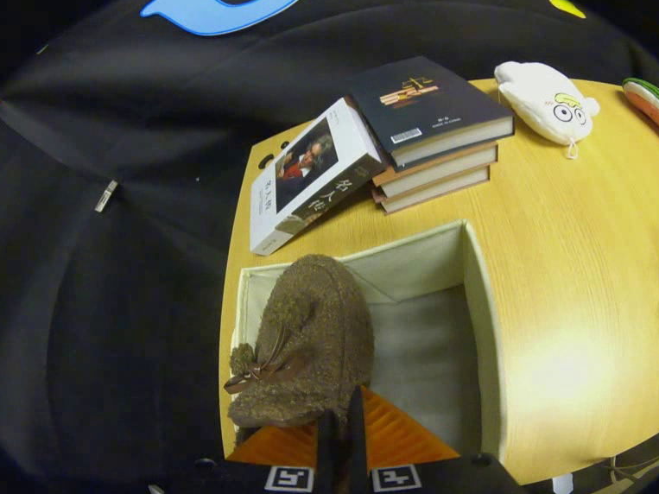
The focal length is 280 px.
- how far away is the white book located at (x=308, y=177) from the camera in this shot
Roughly is fine.
- 15 in
- Nearer to camera: the surface at (x=288, y=97), or the white plush pouch located at (x=546, y=104)?
- The white plush pouch located at (x=546, y=104)
- What distance is the surface at (x=250, y=149) from the camera at? Roughly is fine.
- 29 in
- Along the viewing direction, how far away is the surface at (x=148, y=408)? Roughly is fine.
- 21 in
- what is distance of the surface at (x=532, y=388) to the camera
Roughly is fine.
- 9 in
